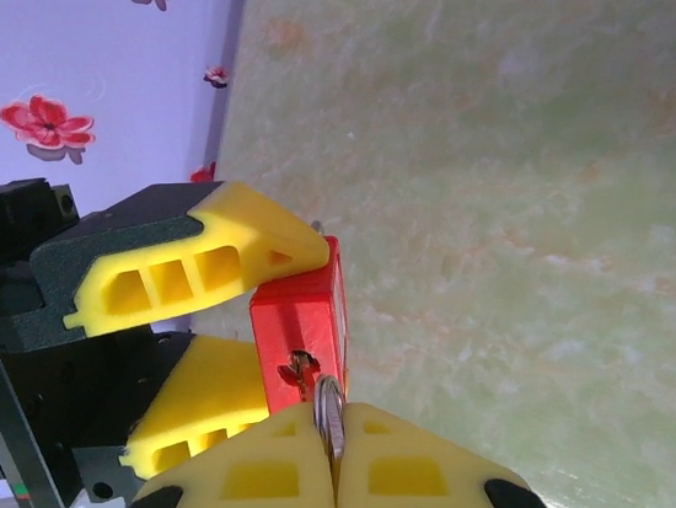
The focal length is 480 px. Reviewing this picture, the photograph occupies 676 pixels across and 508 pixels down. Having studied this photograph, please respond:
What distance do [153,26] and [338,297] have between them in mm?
761

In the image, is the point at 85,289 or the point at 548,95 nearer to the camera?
the point at 85,289

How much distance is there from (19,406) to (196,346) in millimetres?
59

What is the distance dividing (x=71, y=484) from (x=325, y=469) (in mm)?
104

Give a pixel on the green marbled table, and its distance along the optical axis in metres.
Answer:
[518, 167], 0.335 metres

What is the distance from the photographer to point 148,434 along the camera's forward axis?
0.422 feet

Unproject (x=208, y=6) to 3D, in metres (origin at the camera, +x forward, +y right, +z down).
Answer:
(0.778, -0.216, -0.412)

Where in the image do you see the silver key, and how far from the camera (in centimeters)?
(330,418), 8.3 centimeters

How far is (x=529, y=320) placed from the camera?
316 mm

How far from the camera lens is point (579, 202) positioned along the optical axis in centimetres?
30.0

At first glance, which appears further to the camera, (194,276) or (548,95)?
(548,95)

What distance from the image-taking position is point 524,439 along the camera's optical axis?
30.9cm

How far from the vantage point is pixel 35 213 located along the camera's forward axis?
5.37 inches

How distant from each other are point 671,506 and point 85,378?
280 mm

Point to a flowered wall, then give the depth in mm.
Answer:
(76, 57), 670 mm

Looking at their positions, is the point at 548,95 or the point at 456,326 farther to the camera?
the point at 456,326

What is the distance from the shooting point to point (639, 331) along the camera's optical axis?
26.7cm

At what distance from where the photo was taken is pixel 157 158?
0.758 meters

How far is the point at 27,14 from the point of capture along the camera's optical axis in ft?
2.057

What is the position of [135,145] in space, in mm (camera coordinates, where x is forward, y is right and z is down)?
(735, -317, -169)

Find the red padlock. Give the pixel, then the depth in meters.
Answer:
(310, 340), 0.117 meters
